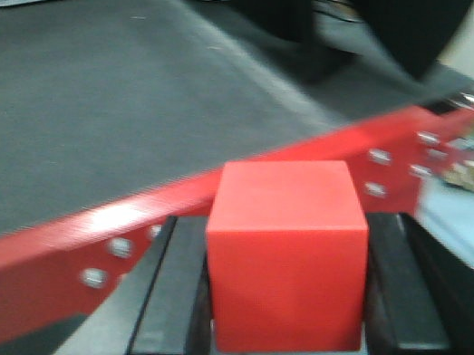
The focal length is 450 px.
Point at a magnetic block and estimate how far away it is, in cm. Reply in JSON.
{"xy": [288, 228], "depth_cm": 9.4}
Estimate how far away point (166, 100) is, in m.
0.69
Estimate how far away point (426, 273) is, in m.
0.09
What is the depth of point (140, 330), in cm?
7.3
